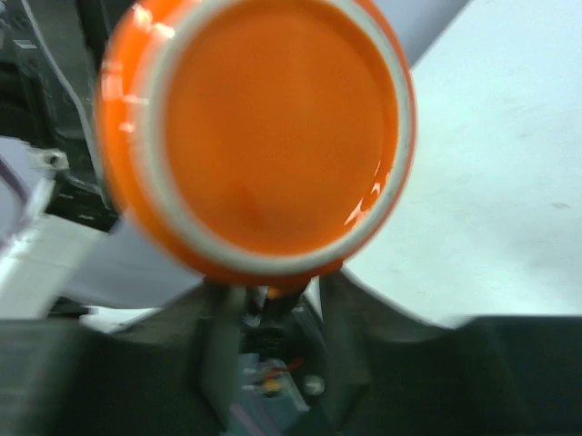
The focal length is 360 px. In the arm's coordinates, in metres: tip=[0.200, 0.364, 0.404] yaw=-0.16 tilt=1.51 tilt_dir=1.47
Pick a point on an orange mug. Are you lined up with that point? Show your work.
Orange mug: at (255, 120)
Where the gripper would land, going straight down: (507, 391)
Offset right in the image ≈ 0.040 m (as if seen from straight overhead; perspective puts the point's pixel left of the landing spot)
Offset up in the image ≈ 0.003 m
Image right, in the arm's axes = (cos(yaw), sin(yaw)) = (cos(-0.16), sin(-0.16)) = (0.987, -0.159)
Image up, in the arm's axes = (-sin(yaw), cos(yaw)) = (0.159, 0.987)
Move = offset right × image right + offset up × image up = 0.040 × (0.987, -0.159) + 0.003 × (0.159, 0.987) = (0.040, -0.003) m
Target = tip + move = (0.200, 0.364) + (0.040, -0.003) = (0.240, 0.361) m
Distance to move = √(0.040² + (-0.003)²) = 0.040 m
Lined up (within 0.02 m)? 0.040 ≥ 0.02, so no
